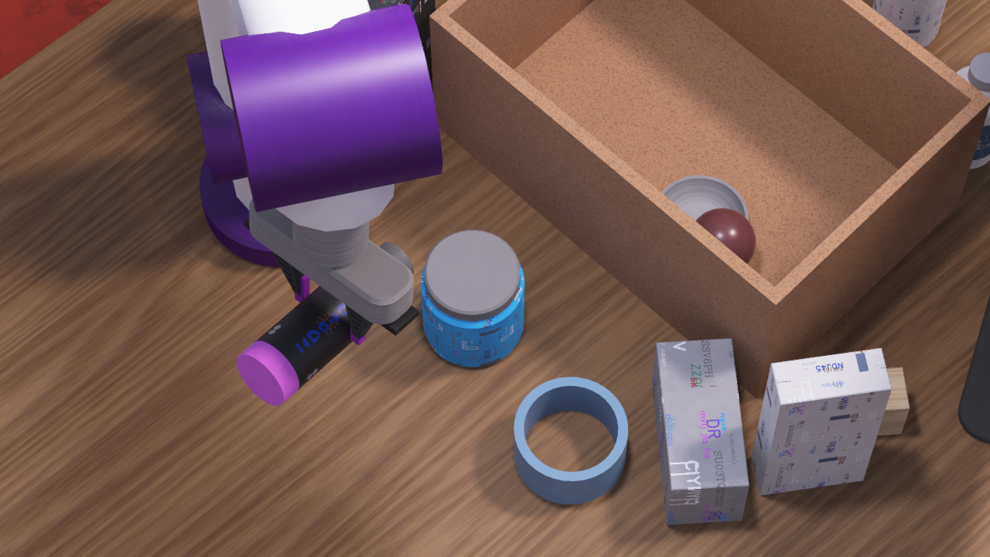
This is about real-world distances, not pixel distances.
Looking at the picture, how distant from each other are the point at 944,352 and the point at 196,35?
2.357 ft

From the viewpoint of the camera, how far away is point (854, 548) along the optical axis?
6.666ft

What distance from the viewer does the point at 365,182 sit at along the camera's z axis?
1523 mm

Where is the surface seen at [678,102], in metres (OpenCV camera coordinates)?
(0.162, -0.155, 2.226)

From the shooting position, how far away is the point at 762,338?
6.573ft

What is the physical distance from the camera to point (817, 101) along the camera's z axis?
222.0cm

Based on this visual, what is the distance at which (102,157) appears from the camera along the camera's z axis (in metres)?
2.21

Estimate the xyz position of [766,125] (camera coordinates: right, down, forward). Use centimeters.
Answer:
(23.8, -13.4, 221.4)

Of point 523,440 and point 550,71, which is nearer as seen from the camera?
point 523,440

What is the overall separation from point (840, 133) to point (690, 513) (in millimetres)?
395

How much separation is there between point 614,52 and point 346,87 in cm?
79.2

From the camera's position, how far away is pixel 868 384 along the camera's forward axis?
1.91 m

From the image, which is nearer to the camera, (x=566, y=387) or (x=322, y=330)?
(x=322, y=330)

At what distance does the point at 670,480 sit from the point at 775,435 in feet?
0.30

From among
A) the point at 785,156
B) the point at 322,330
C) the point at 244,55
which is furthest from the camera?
the point at 785,156

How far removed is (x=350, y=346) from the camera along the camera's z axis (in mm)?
2118

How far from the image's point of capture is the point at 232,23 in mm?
1880
